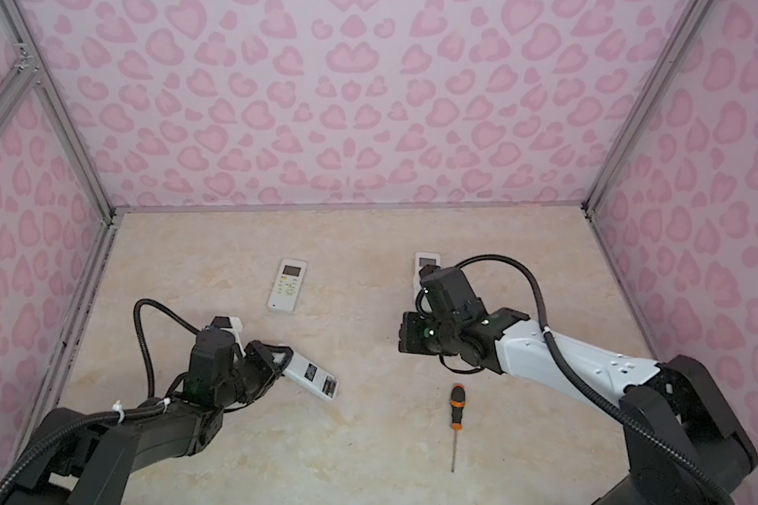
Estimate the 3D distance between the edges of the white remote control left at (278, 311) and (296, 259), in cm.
12.9
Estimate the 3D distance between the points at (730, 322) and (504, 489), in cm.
48.2
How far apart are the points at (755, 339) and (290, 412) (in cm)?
78.6
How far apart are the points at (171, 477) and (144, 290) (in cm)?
39.8
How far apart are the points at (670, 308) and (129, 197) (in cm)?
120.8
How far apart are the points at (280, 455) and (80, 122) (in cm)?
78.4
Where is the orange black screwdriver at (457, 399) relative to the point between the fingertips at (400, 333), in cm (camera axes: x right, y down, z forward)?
10.0, 11.7, -0.9
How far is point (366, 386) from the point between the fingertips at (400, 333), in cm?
11.9
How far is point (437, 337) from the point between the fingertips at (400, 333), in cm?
14.5
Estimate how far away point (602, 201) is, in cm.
123.7
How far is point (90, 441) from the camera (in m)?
0.499
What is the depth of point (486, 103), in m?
1.061
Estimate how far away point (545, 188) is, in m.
1.240
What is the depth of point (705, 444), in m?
0.472
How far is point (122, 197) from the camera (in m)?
1.238
